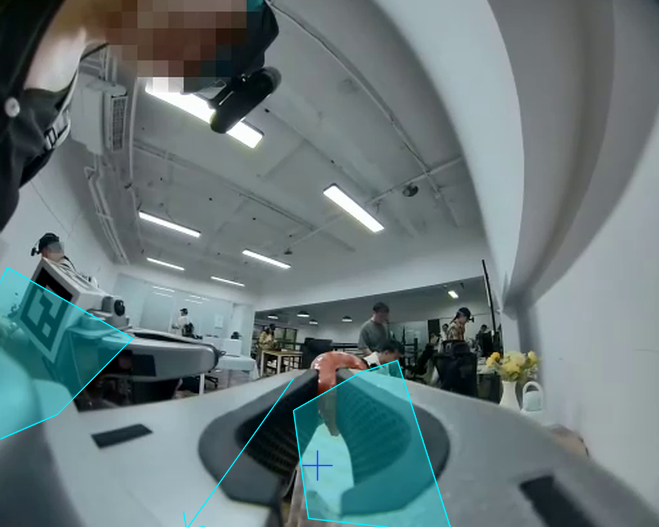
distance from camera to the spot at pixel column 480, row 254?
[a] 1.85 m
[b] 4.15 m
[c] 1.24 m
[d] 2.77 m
d
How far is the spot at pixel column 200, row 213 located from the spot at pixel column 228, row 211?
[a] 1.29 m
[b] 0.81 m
b
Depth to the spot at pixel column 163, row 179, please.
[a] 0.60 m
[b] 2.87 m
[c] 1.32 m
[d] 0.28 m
b
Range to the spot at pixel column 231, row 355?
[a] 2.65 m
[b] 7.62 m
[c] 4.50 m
a
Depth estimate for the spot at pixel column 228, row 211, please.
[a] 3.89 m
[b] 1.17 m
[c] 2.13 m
a
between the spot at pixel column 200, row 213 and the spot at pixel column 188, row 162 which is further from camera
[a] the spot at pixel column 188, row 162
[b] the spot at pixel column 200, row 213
b
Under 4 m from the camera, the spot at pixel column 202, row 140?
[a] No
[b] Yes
b
